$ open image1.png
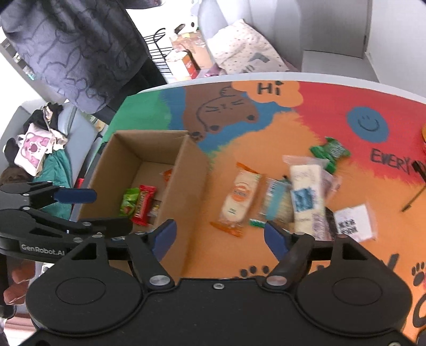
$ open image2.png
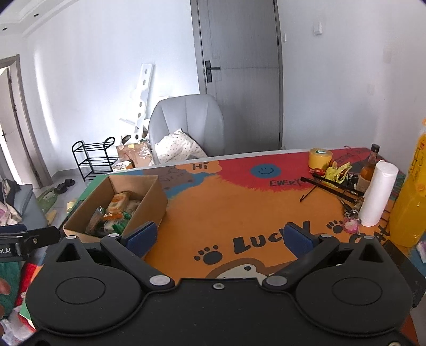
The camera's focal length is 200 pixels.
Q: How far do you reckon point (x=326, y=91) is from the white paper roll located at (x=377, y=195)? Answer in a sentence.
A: A string stretched from point (x=326, y=91) to the white paper roll located at (x=377, y=195) would measure 40.6 inches.
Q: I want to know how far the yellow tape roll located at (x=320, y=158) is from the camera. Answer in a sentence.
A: The camera depth at the yellow tape roll located at (x=320, y=158) is 22.2 inches.
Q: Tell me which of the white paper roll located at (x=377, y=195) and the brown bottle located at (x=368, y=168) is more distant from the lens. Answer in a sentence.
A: Between the white paper roll located at (x=377, y=195) and the brown bottle located at (x=368, y=168), the object deeper in the scene is the brown bottle.
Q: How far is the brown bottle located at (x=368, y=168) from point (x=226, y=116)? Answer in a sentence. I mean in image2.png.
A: The vector from the brown bottle located at (x=368, y=168) to point (x=226, y=116) has a length of 71.9 inches.
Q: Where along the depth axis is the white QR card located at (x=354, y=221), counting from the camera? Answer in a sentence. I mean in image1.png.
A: The white QR card located at (x=354, y=221) sits 8.4 inches from the camera.
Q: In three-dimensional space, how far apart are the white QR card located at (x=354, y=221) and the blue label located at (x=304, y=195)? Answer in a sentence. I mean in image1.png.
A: Measured in 3D, the distance from the white QR card located at (x=354, y=221) to the blue label located at (x=304, y=195) is 3.2 inches.
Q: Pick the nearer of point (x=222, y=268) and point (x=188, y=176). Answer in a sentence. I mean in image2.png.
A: Comparing point (x=222, y=268) with point (x=188, y=176), the nearer to the camera is point (x=222, y=268).
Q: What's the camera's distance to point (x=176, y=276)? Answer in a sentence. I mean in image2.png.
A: Point (x=176, y=276) lies at roughly 12.8 inches from the camera.
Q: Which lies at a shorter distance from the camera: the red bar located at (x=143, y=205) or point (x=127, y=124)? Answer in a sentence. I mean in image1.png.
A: Of the red bar located at (x=143, y=205) and point (x=127, y=124), nearest the camera position is the red bar located at (x=143, y=205).
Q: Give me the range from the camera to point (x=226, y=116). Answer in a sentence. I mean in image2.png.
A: As far as I can tell, point (x=226, y=116) is 82.9 inches from the camera.
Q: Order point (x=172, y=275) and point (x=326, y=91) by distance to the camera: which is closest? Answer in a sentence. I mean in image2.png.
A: When point (x=172, y=275) and point (x=326, y=91) are compared by distance to the camera, the closer is point (x=172, y=275).
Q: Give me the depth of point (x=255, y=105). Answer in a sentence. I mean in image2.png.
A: The camera sees point (x=255, y=105) at a depth of 80.4 inches.
